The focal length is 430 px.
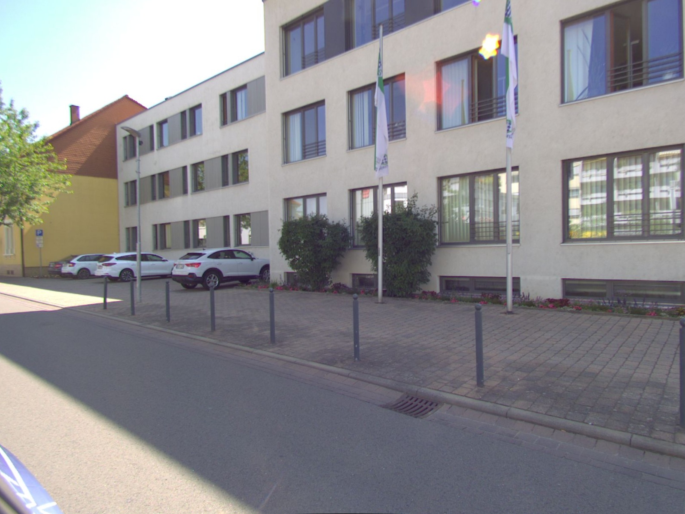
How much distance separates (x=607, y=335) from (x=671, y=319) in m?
1.87

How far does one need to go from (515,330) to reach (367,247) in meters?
5.33

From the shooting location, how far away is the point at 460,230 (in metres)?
12.6

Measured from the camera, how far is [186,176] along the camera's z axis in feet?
87.8

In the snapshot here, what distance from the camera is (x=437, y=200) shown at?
40.5 ft

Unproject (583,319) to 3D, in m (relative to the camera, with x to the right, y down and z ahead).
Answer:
(4.63, 1.16, 8.09)

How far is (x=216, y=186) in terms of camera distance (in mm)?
24065

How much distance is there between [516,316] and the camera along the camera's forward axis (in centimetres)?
851

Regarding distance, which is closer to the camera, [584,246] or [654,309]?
[654,309]

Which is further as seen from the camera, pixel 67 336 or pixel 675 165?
pixel 675 165

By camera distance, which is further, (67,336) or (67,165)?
(67,165)

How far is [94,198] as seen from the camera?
31.7 metres

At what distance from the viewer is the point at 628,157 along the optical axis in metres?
9.62

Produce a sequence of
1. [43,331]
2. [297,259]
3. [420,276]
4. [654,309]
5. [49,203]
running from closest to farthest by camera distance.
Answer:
[654,309], [43,331], [420,276], [297,259], [49,203]

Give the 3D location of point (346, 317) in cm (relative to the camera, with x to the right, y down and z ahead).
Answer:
(9, 129, 943)

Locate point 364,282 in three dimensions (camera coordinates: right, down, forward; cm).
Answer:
(81, 92, 1564)

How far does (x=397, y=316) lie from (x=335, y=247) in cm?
449

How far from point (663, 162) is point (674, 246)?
189cm

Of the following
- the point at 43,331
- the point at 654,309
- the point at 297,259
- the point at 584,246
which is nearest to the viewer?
the point at 654,309

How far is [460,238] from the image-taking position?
12.6m

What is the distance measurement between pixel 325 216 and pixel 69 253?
23600 mm

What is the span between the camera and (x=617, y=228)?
31.8ft

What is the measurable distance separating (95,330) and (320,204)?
886 cm
